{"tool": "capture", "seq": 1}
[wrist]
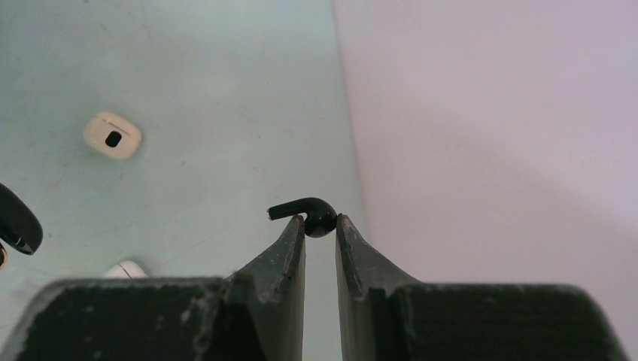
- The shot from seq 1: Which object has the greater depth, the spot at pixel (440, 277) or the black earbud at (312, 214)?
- The spot at pixel (440, 277)
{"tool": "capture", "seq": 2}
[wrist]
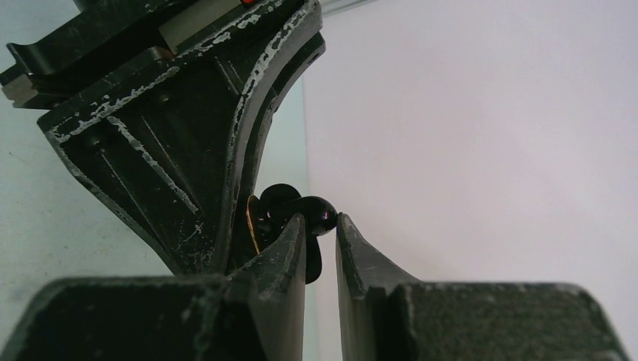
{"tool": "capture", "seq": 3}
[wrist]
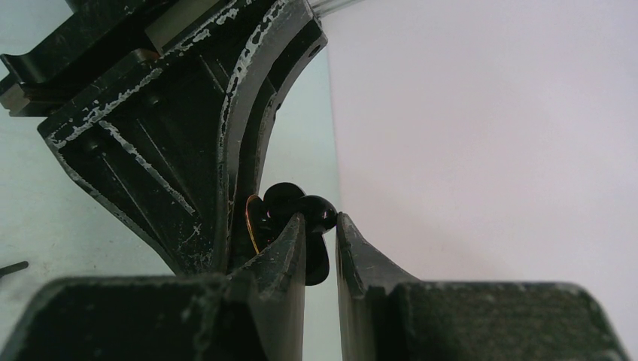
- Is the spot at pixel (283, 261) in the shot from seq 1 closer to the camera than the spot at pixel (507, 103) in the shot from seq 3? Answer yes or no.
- Yes
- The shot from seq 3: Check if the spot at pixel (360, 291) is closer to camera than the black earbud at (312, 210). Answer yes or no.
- Yes
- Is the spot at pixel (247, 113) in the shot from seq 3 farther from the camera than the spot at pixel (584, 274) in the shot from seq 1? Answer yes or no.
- No
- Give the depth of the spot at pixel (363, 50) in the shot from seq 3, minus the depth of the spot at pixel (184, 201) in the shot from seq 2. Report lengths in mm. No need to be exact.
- 714 millimetres
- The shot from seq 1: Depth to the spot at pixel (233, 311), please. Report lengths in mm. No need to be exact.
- 41 millimetres
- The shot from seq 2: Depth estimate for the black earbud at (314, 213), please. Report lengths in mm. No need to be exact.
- 143 millimetres
